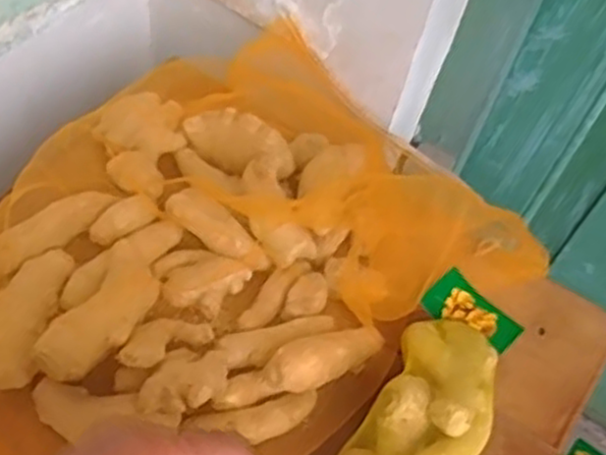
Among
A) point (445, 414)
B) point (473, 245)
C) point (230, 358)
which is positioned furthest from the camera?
point (473, 245)

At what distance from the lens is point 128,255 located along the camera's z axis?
1.460ft

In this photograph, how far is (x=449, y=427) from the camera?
394 mm

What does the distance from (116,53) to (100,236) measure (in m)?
0.286

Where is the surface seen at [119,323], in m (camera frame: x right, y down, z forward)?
(-0.105, 0.055, 0.417)

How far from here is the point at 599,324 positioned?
51.0 cm

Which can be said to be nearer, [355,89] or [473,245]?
[473,245]

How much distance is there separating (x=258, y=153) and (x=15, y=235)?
16.6 cm

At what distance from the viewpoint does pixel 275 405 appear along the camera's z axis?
0.427 metres

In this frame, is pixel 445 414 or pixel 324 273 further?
pixel 324 273

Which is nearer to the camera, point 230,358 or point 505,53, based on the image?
point 230,358

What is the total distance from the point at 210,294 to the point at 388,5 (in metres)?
0.247

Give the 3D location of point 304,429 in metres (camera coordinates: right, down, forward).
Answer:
(0.001, 0.118, 0.432)

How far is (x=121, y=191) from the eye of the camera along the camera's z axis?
1.659ft

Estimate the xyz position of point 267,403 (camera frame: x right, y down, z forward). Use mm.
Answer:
(-21, 102, 427)

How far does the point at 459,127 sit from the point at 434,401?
1.202 ft

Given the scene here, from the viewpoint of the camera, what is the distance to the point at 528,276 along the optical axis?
514mm

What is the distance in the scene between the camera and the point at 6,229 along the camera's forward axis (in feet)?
1.503

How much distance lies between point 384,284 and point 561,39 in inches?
11.47

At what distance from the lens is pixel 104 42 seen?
674 mm

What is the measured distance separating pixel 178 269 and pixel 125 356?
0.087 metres

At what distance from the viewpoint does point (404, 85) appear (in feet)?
1.913

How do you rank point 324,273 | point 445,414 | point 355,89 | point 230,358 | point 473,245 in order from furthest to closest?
point 355,89
point 473,245
point 324,273
point 230,358
point 445,414
